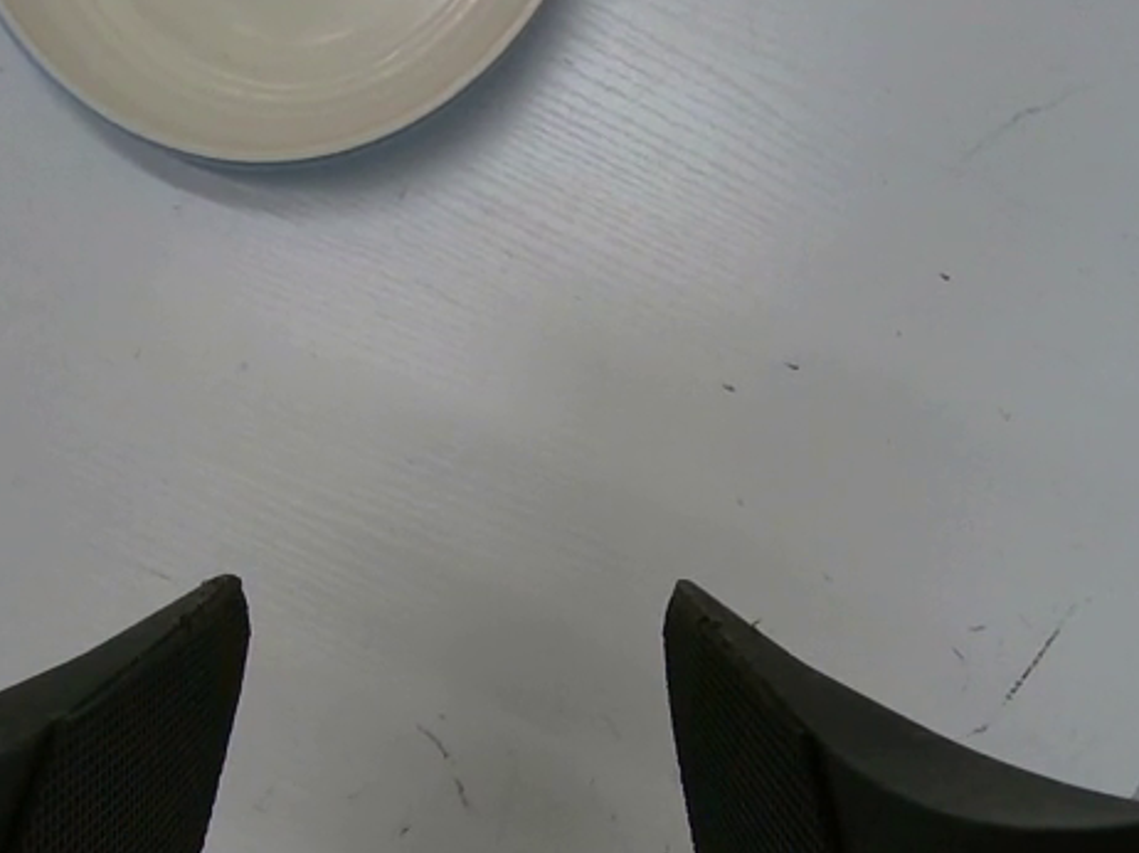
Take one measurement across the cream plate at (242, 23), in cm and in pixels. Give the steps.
Actual size ≈ 16.0 cm
Edge pixels: (8, 24), (523, 24)
Size in the image = 523 - 8 = 515 px
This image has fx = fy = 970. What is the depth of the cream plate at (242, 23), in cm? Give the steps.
Depth = focal length · actual size / size in the image = 970 · 16.0 / 515 = 30.1 cm
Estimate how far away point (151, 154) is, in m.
0.326
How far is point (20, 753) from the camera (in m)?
0.080
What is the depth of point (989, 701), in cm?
33.6
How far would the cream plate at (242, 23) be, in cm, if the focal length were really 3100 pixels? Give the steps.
Depth = focal length · actual size / size in the image = 3100 · 16.0 / 515 = 96.3 cm
